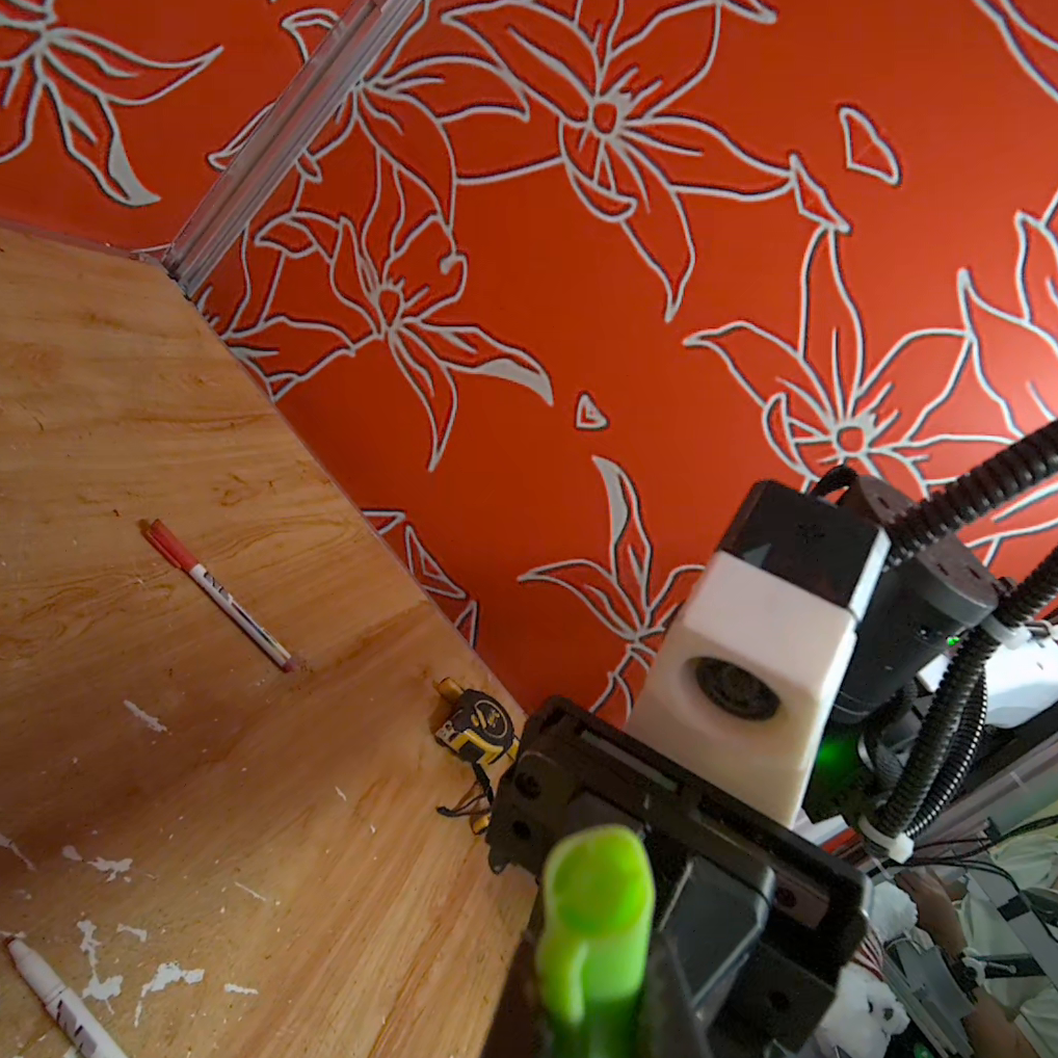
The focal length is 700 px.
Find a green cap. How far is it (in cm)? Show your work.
Position in the image: (593, 872)
Edges: (536, 969), (643, 978)
Apparent size = sqrt((643 - 536)^2 + (978 - 969)^2) = 107 px
Physical size ≈ 1.2 cm
Distance = focal length * physical size / apparent size = 700 * 1.2 / 107 = 7.9 cm
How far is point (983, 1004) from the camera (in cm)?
127.4
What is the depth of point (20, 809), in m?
0.340
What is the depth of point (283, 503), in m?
0.674
